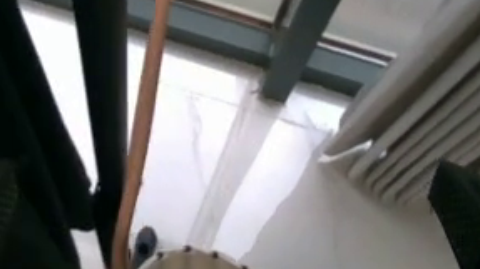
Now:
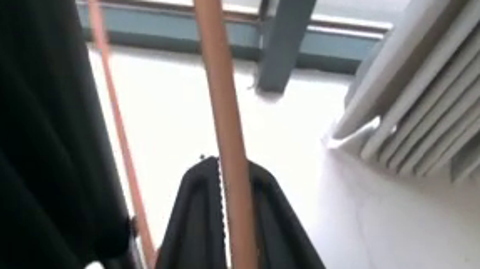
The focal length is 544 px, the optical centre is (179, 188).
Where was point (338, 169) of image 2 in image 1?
[325, 183]
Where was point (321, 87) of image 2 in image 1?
[321, 103]
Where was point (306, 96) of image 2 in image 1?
[306, 109]
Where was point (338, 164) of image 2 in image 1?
[325, 179]
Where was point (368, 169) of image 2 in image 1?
[353, 189]
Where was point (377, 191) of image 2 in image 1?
[358, 210]
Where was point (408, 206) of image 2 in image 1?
[385, 229]
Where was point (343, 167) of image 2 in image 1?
[330, 183]
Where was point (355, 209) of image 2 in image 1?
[334, 224]
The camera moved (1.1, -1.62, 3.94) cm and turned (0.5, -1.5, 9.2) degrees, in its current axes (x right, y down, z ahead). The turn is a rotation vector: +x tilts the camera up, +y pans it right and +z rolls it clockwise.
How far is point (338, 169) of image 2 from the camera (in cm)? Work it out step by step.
Match in image 1: (325, 183)
Lens distortion: small
Corrected for the turn = (325, 183) rotated by (-0.5, 1.5, -9.2) degrees = (338, 163)
Shift in y = 163 - 169 = -6 px, too small to triangulate
Depth by eye ≈ 137.0 cm
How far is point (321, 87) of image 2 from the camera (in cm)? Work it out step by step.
Match in image 1: (321, 103)
Lens distortion: small
Corrected for the turn = (321, 103) rotated by (-0.5, 1.5, -9.2) degrees = (321, 84)
Shift in y = 84 - 87 = -3 px, too small to triangulate
Depth by eye ≈ 144.1 cm
